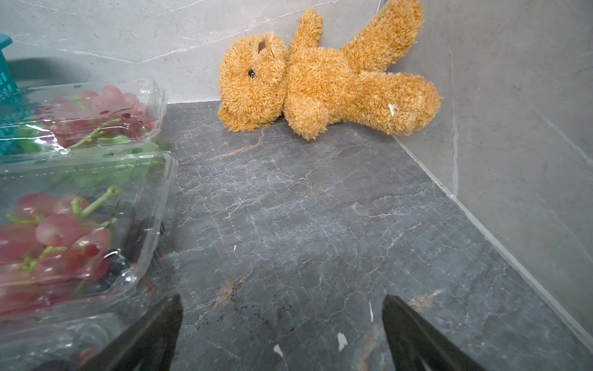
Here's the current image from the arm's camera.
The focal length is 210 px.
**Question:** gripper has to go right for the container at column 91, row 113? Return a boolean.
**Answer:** False

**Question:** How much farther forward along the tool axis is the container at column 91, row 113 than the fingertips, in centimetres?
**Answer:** ~15.5 cm.

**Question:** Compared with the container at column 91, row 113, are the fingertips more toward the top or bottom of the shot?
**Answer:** Bottom.

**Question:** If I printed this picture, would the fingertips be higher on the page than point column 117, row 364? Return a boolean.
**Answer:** True.

